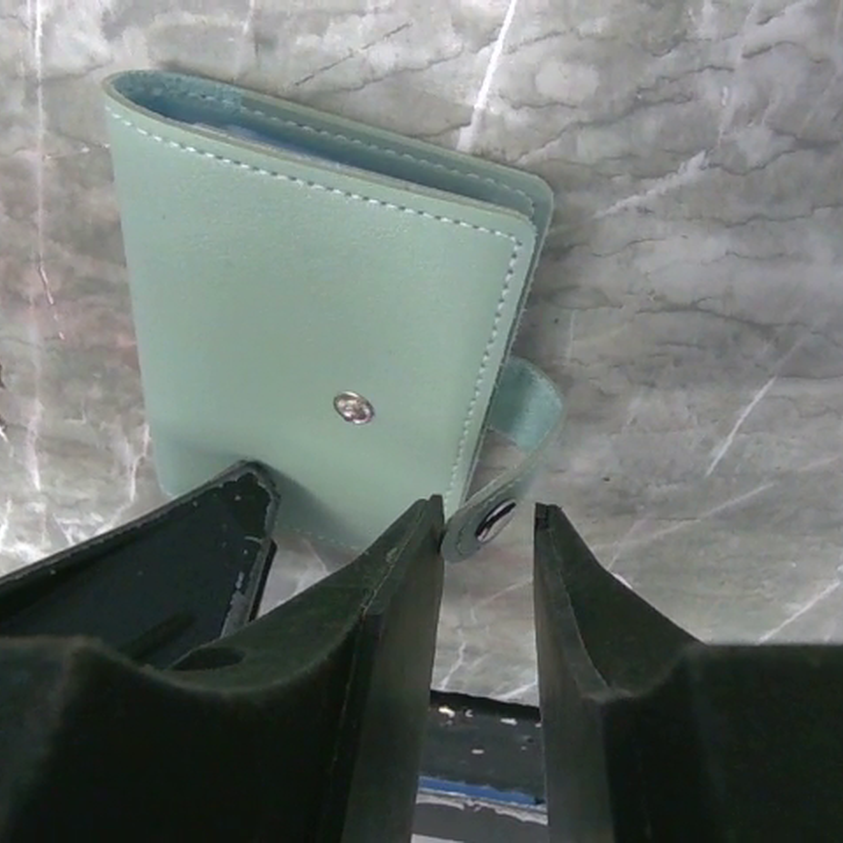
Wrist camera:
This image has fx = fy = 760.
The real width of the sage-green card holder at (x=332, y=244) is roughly 3.5 inches.
